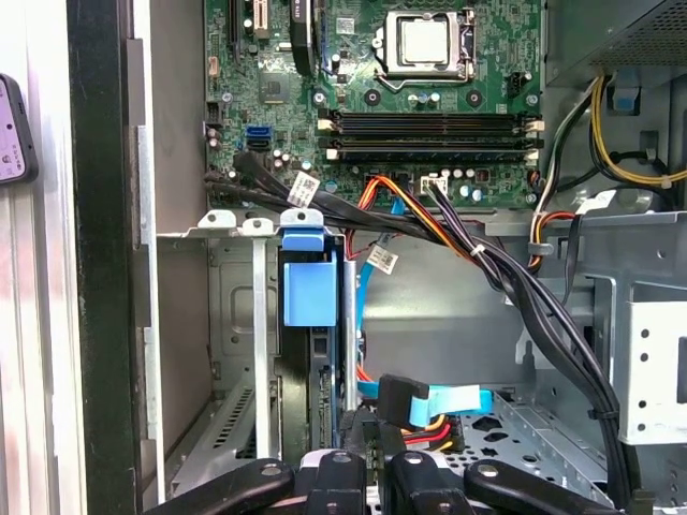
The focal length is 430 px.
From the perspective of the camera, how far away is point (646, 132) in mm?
328

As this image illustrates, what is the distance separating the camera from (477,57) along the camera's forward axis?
1.017 feet

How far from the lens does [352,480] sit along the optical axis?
10.1 cm

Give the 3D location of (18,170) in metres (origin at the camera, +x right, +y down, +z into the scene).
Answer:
(-0.238, -0.068, 0.307)

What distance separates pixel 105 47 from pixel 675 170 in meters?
0.380

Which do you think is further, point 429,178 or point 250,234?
point 429,178

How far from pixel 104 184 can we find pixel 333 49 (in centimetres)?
21.5

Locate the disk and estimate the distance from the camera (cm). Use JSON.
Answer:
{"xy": [312, 291], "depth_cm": 17.4}

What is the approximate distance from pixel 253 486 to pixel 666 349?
0.174 metres

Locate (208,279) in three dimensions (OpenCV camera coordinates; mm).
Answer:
(-103, 13, 325)

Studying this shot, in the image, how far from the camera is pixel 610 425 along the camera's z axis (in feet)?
0.670

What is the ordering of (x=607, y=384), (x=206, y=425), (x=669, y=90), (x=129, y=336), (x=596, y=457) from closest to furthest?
(x=129, y=336) → (x=607, y=384) → (x=596, y=457) → (x=206, y=425) → (x=669, y=90)

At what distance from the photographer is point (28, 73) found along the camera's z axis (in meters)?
0.317

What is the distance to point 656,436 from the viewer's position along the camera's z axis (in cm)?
17.7

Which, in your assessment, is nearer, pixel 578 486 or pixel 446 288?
pixel 578 486

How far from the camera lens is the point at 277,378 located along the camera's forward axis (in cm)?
18.1

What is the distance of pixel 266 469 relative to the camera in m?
0.104

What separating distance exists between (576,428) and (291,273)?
0.738ft
